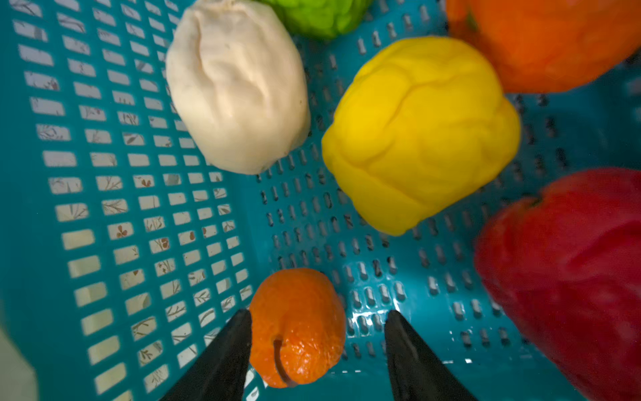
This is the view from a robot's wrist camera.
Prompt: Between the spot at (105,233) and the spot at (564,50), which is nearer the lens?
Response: spot at (564,50)

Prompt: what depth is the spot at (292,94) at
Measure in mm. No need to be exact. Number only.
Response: 96

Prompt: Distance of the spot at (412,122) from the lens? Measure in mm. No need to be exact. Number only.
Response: 71

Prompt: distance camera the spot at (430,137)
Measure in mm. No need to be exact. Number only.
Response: 69

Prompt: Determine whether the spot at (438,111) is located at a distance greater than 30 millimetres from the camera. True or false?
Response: true

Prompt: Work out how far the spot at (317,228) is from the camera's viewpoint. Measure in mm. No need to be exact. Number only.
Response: 147

